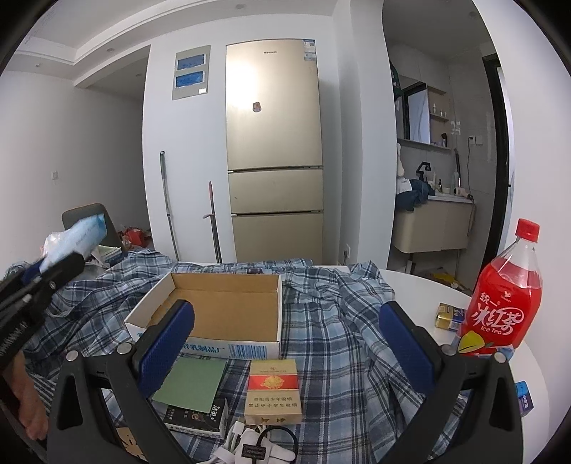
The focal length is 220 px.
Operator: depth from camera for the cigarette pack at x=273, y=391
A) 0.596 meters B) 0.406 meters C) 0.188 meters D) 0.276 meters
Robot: C)
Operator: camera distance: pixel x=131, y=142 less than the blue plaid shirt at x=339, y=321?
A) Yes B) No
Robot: B)
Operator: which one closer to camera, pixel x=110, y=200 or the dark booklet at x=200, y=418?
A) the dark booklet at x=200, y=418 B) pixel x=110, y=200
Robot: A)
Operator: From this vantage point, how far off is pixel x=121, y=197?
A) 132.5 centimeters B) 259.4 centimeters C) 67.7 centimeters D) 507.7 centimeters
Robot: B)
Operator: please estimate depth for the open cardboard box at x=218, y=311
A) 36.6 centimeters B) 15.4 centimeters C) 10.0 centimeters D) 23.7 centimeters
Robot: A)
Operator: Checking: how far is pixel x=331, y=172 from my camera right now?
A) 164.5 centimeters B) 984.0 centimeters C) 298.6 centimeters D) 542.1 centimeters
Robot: A)
